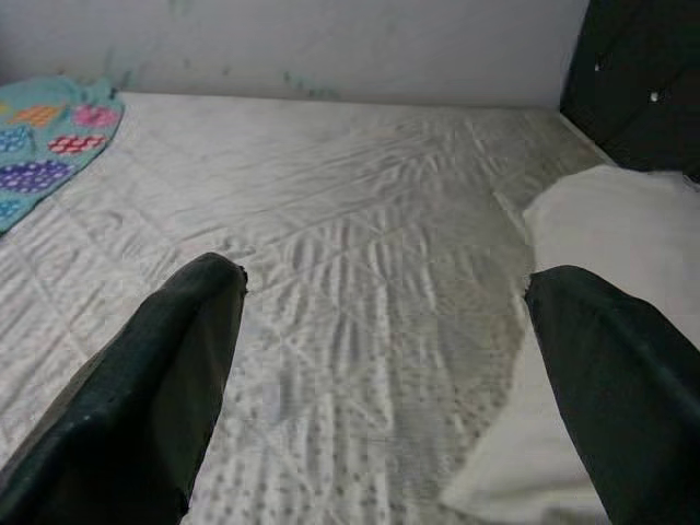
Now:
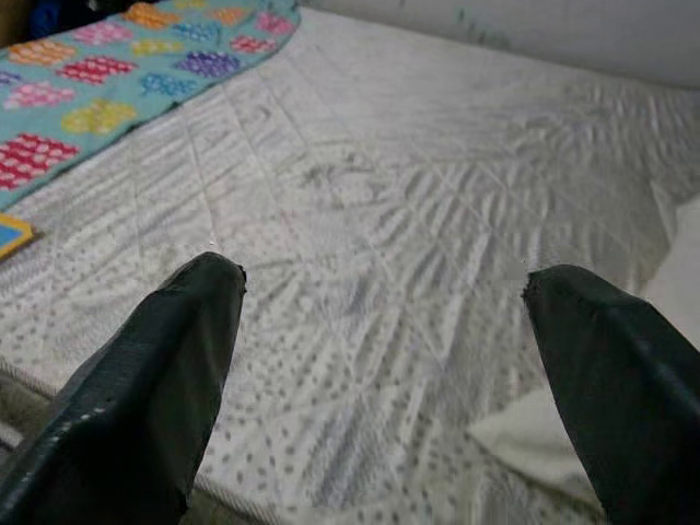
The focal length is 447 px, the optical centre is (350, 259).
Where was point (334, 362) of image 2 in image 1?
[286, 483]
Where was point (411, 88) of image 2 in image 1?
[262, 155]
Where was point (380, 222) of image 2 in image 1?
[279, 306]
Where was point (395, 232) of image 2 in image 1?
[297, 312]
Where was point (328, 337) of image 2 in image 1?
[269, 455]
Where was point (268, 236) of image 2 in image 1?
hidden
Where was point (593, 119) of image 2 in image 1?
[431, 149]
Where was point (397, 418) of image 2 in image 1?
[371, 519]
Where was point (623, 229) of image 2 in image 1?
[492, 244]
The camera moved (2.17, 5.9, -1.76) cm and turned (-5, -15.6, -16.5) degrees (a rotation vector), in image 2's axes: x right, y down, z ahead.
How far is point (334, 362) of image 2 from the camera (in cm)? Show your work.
In image 1: (286, 483)
Lens distortion: small
With the camera's turn undone = (286, 483) rotated by (5, 15.6, 16.5) degrees = (355, 424)
Shift in y = 424 - 362 = 62 px
Pixels from centre = 424 - 259 = 165 px
Depth = (focal length * move down - pixels from centre * move ahead) / shift = (447 * 5.9 - 165 * (-1.76)) / 62 = (2637.3 - (-290.4)) / 62 = 2927.7 / 62 = 47.2 cm
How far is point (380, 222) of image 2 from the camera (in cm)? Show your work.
In image 1: (279, 306)
Lens distortion: small
With the camera's turn undone = (279, 306) rotated by (5, 15.6, 16.5) degrees = (395, 262)
Shift in y = 262 - 222 = 40 px
Pixels from centre = 262 - 259 = 3 px
Depth = (focal length * move down - pixels from centre * move ahead) / shift = (447 * 5.9 - 3 * (-1.76)) / 40 = (2637.3 - (-5.28)) / 40 = 2642.58 / 40 = 66.1 cm
